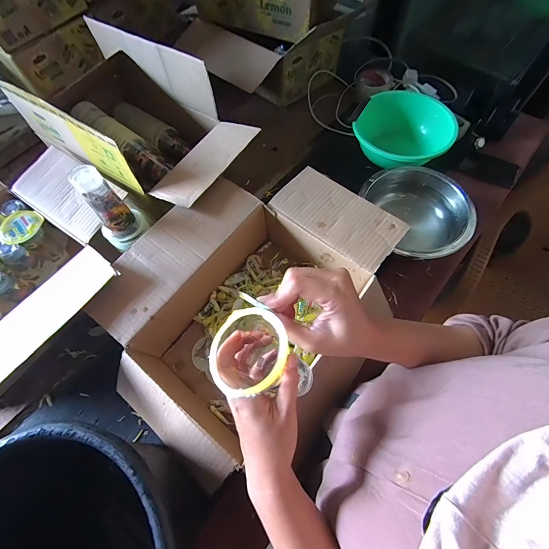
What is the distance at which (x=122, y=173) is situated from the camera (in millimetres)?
540

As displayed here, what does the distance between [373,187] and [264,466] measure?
57.6 cm

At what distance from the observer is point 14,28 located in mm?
667

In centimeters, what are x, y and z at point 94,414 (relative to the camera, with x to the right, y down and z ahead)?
(-32.4, 25.1, 52.4)

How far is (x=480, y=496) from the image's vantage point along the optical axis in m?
0.167

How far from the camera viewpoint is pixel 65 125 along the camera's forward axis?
1.693 feet

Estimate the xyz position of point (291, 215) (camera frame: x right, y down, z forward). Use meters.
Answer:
(0.031, -0.107, 0.525)

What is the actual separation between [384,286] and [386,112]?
1.522 feet

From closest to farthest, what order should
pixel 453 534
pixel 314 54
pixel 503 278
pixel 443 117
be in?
pixel 453 534 → pixel 443 117 → pixel 314 54 → pixel 503 278

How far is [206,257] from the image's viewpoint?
49.7cm

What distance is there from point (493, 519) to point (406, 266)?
499 millimetres

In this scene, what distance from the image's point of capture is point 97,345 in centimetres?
57.4

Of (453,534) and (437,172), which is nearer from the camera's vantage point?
(453,534)

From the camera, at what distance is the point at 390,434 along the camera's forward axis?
0.273 m

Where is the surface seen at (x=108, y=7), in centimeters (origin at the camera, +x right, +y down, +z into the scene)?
(-43.7, -70.3, 76.7)

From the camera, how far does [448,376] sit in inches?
10.02

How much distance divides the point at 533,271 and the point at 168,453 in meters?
1.241

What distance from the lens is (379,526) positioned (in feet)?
0.684

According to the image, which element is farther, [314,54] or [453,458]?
[314,54]

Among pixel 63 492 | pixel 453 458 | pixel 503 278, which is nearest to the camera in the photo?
pixel 453 458

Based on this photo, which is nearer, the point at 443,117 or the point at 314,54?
the point at 443,117

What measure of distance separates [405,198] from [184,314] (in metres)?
0.537

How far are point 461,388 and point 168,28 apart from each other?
3.772 feet
